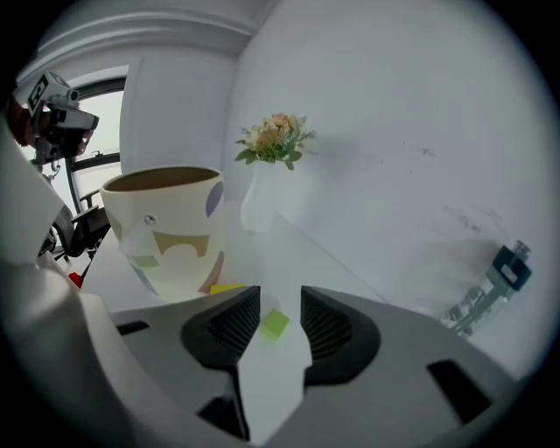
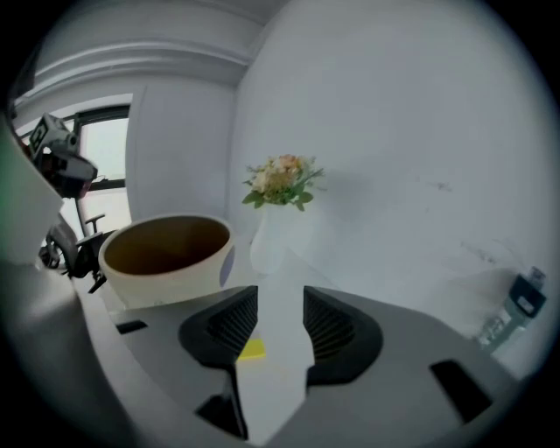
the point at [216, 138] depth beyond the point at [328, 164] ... 79.1 cm
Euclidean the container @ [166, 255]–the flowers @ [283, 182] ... 27.0 cm
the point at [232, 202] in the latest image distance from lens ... 113.4 cm
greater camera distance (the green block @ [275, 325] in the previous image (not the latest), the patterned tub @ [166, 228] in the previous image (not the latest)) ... The green block
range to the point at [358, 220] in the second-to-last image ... 27.8 cm
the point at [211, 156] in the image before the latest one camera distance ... 119.0 cm
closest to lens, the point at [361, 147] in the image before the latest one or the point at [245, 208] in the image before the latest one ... The point at [361, 147] in the image before the latest one
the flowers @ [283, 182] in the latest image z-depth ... 27.0 cm
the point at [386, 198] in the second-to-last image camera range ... 22.0 cm
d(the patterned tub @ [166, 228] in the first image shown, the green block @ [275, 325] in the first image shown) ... 17.6 cm
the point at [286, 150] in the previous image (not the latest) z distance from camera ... 28.5 cm
